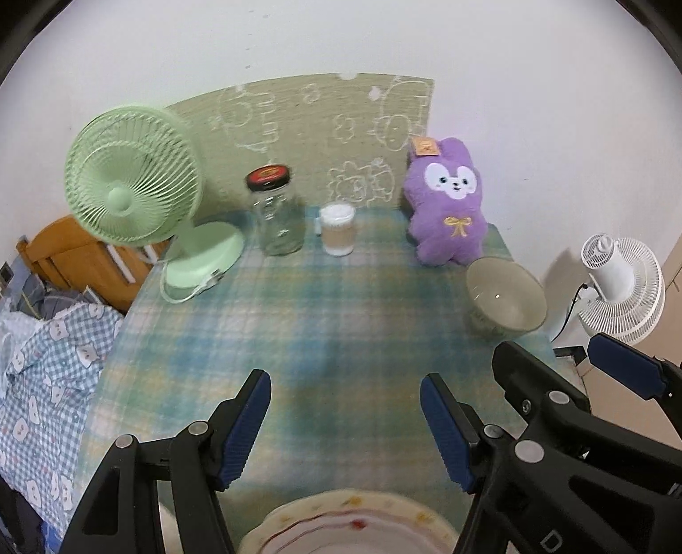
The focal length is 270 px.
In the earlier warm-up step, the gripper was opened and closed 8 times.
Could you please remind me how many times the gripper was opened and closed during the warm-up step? The gripper was opened and closed 8 times.
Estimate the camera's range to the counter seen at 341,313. Around 37.3 centimeters.
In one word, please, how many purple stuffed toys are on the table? One
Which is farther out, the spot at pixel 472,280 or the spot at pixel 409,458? The spot at pixel 472,280, I'd say.
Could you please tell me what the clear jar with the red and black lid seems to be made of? Clear glass
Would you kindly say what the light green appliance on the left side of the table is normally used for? Blowing air to cool people
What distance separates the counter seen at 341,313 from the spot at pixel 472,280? Roughly 18.1 centimeters in a straight line.
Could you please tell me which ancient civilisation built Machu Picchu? The Inca
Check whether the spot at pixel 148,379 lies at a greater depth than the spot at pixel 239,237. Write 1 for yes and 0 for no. 0
